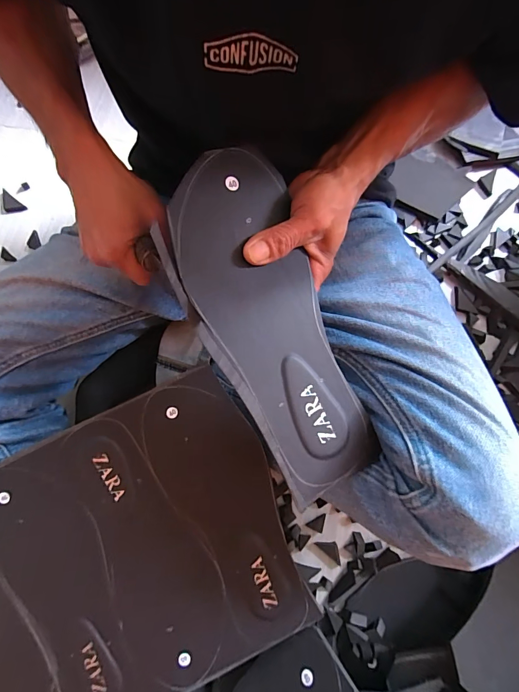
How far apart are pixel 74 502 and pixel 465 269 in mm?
565

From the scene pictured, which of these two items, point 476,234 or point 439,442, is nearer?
point 439,442

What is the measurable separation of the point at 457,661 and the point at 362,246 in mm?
393

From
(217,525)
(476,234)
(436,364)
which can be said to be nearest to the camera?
(436,364)

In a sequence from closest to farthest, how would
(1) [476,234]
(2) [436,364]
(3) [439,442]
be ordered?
1. (3) [439,442]
2. (2) [436,364]
3. (1) [476,234]

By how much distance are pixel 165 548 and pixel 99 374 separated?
0.203 metres

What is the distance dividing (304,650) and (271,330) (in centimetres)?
30.1

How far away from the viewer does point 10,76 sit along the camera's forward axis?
0.291 meters

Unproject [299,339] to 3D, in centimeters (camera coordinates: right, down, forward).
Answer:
(3.0, -0.5, 27.1)

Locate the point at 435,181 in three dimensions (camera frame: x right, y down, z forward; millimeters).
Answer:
(282, -264, 565)

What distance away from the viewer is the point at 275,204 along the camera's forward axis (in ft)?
0.908

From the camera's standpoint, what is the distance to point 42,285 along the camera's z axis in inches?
14.36

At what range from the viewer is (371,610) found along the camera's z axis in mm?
405

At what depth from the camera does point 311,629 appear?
343 millimetres

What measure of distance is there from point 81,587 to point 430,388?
0.356 m

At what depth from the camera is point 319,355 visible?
0.273 meters

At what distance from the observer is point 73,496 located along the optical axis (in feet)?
1.111

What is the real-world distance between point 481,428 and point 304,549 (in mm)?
278

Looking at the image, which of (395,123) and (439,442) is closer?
(439,442)

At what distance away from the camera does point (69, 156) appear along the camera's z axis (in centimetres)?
28.7

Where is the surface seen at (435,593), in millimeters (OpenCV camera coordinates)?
(192, 269, 400)

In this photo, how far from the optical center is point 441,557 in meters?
0.246

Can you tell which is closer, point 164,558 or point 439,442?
point 439,442
